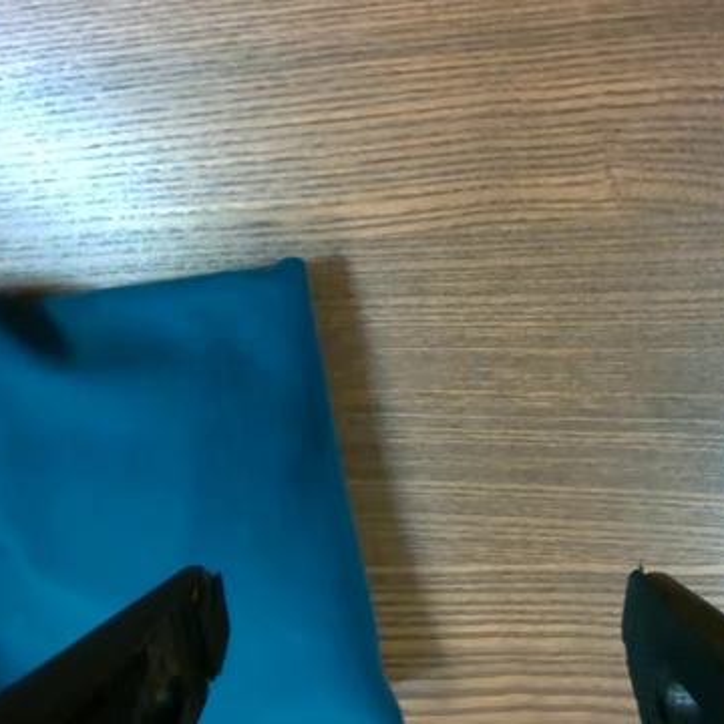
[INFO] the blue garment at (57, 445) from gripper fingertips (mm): 149
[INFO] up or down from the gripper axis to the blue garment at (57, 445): down
